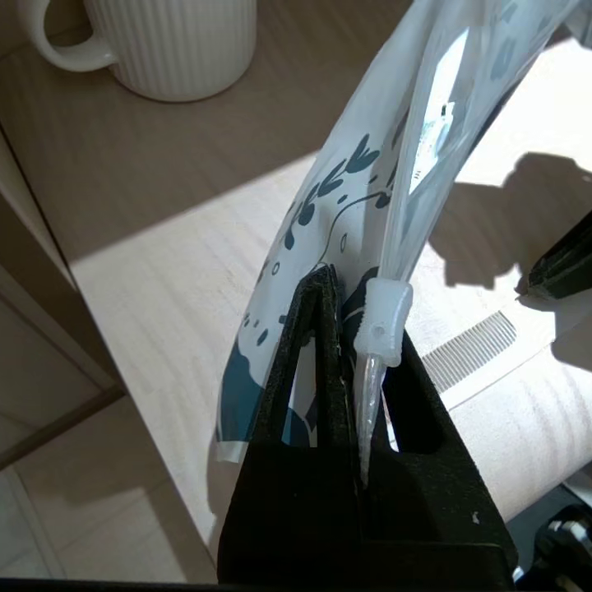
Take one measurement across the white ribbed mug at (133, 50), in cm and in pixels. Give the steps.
Actual size: about 11.3 cm
Opposite edges: (39, 50), (253, 50)
Size in pixels = 253 - 39 = 214 px
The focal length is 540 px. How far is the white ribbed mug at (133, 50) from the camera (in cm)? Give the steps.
Distance = focal length * actual size / size in pixels = 540 * 11.3 / 214 = 28.5 cm
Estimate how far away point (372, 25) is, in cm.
34.0
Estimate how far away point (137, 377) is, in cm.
24.4
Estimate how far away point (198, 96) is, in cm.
30.4
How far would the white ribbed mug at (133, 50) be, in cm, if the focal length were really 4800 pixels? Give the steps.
Distance = focal length * actual size / size in pixels = 4800 * 11.3 / 214 = 253.5 cm
